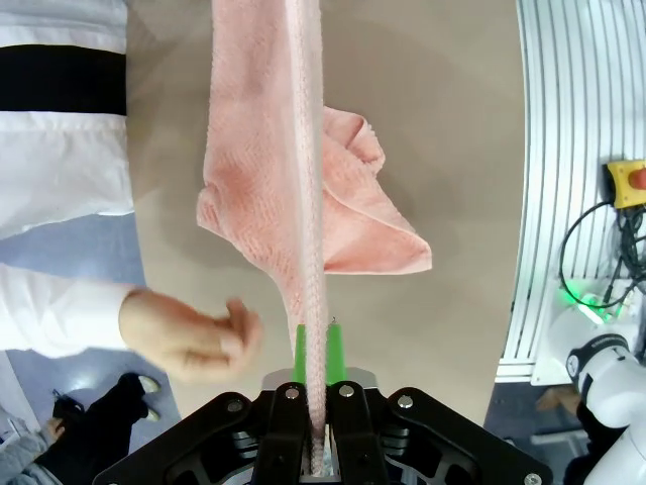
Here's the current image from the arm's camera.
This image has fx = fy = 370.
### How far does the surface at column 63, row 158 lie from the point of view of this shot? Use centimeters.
41.1 centimeters.

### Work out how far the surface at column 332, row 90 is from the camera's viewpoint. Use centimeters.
45.0 centimeters.

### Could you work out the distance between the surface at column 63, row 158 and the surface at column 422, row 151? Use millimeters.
494 millimeters.

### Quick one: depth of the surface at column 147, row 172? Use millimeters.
529 millimeters.

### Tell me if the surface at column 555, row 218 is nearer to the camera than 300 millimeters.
No.

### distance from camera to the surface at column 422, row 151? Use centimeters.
45.2 centimeters.

